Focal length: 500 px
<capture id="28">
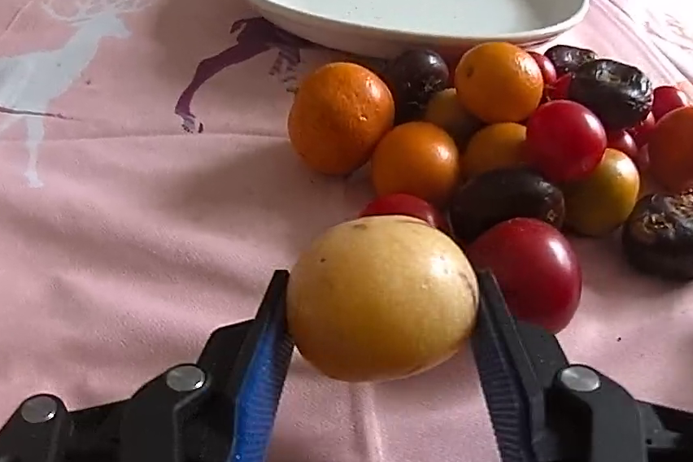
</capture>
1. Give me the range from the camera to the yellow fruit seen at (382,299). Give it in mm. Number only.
95
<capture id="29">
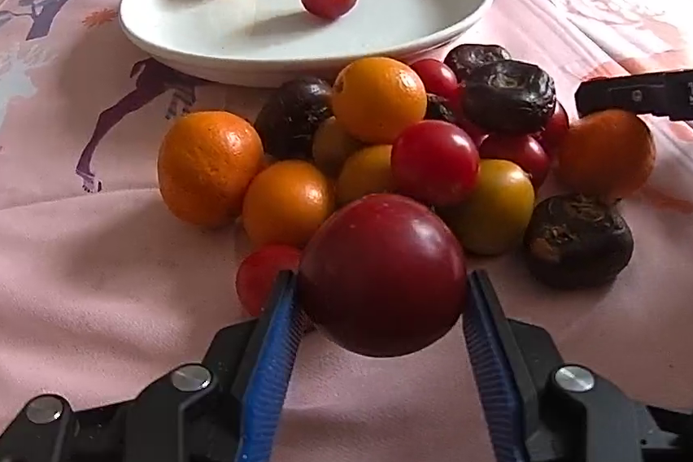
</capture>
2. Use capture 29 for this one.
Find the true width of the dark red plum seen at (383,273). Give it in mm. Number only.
38
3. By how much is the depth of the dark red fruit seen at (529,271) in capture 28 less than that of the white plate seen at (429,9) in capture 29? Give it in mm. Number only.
204
